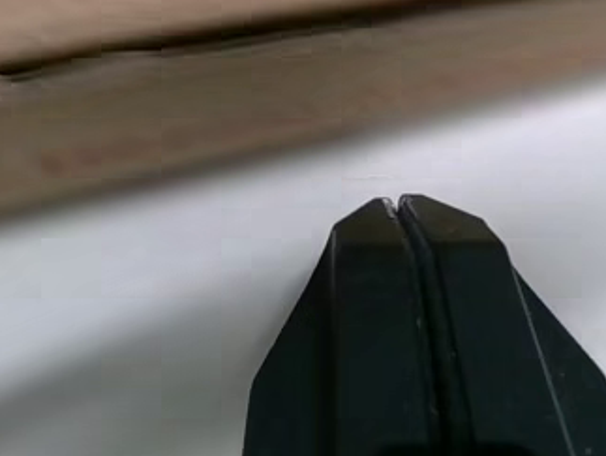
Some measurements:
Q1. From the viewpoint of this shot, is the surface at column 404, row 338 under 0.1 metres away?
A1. yes

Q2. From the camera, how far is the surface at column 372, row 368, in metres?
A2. 0.062 metres

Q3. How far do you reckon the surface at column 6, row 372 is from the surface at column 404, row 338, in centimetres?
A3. 7.2 centimetres

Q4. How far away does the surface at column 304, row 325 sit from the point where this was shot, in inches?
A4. 2.8 inches

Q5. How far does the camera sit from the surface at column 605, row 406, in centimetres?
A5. 6.3 centimetres

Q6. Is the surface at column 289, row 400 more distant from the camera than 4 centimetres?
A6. yes

